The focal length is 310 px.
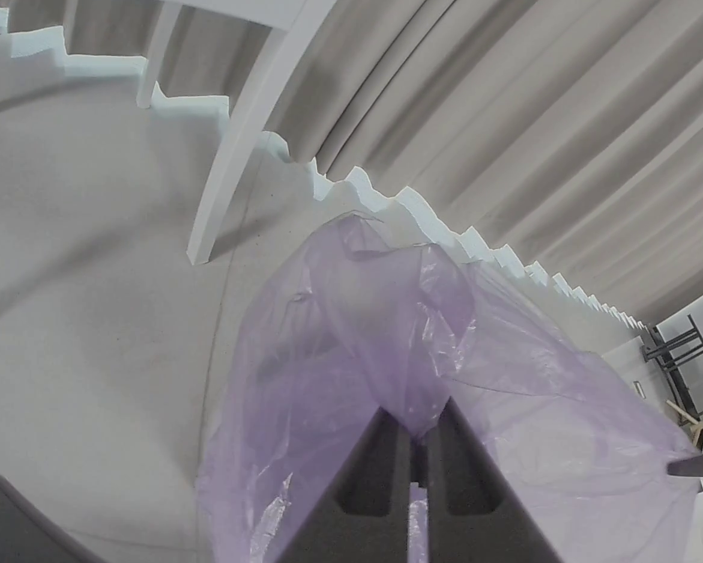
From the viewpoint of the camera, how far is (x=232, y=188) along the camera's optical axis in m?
0.348

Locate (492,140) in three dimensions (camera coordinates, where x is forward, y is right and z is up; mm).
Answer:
(683, 355, 357)

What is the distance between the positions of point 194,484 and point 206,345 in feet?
0.571

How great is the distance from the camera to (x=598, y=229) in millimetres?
933

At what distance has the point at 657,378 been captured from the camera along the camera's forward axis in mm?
1600

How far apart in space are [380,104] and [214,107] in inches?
15.79

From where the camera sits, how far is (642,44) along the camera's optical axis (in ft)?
1.211

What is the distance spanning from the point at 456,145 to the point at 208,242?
635 millimetres

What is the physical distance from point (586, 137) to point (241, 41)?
0.888 meters

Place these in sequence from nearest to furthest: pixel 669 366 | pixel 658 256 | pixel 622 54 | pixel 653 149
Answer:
pixel 622 54
pixel 653 149
pixel 658 256
pixel 669 366

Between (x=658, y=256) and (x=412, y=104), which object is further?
(x=658, y=256)

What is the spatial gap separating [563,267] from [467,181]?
27.92 inches

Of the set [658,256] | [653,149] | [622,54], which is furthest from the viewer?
[658,256]

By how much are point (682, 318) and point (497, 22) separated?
2632 millimetres

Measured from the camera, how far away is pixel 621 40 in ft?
1.281

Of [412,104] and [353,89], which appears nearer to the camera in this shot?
[353,89]

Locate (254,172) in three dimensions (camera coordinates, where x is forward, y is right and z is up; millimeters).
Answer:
(619, -208, 220)

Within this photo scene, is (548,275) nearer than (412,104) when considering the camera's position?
No

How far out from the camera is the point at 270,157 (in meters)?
0.667

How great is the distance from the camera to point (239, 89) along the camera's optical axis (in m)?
0.581

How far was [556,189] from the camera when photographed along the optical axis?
0.737 metres

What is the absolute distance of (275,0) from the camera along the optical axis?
16.9 cm

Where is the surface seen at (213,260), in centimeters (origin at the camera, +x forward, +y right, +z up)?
(47.8, -21.7, 2.8)
